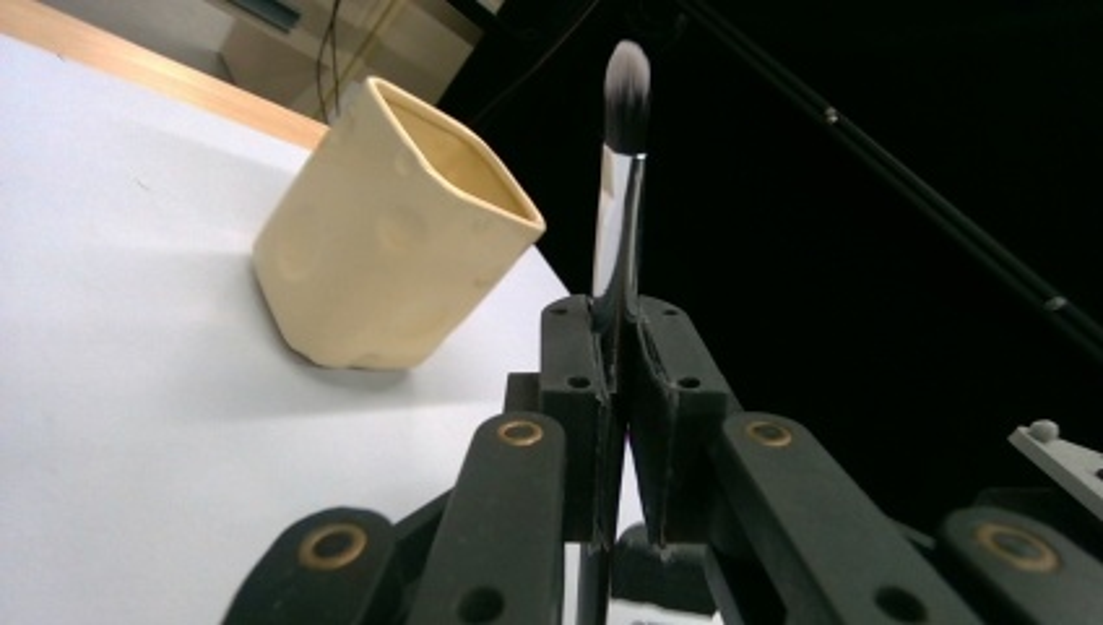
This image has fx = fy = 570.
Is the cup located at [388, 222] small enough across to fit a 8 cm opening?
no
Measure how far the brush located at [620, 167] and the cup located at [388, 222] are from each other. In centimetres, please.
14.6 cm
